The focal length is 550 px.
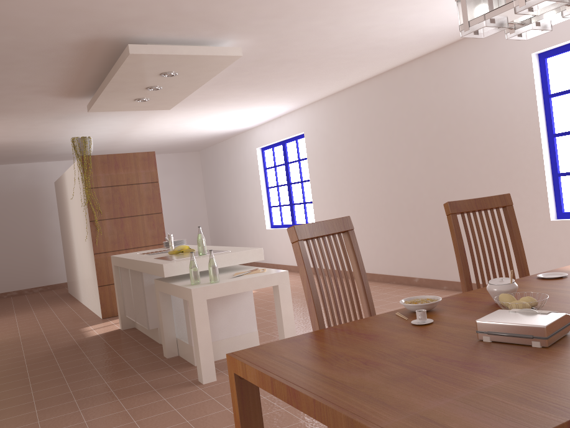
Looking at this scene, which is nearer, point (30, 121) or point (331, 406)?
point (331, 406)

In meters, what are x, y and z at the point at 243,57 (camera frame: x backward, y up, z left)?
(-5.02, 1.42, 0.38)

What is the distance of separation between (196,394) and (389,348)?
2.41 meters

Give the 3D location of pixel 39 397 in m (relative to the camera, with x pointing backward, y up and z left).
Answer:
(-3.91, -1.28, 1.72)

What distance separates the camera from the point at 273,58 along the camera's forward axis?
5167mm

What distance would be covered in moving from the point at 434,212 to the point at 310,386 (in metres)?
4.97

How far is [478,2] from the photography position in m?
1.59

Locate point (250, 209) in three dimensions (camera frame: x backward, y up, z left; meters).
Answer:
(-10.23, 0.09, 0.63)

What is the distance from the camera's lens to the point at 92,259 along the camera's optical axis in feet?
22.7

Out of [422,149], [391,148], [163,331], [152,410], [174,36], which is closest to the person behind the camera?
[152,410]

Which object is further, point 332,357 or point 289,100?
point 289,100

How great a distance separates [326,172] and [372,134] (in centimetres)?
121

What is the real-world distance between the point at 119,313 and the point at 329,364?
5.06m

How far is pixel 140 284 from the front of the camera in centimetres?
509

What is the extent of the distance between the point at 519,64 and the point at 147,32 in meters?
3.13

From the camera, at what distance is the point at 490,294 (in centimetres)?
176

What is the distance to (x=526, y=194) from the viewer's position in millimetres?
4847

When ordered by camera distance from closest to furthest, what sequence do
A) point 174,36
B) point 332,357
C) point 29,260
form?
point 332,357
point 174,36
point 29,260

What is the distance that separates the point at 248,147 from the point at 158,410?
7069 mm

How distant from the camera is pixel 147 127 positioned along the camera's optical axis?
324 inches

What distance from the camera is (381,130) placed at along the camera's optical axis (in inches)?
258

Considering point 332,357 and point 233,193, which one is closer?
point 332,357

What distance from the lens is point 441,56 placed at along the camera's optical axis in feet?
18.2
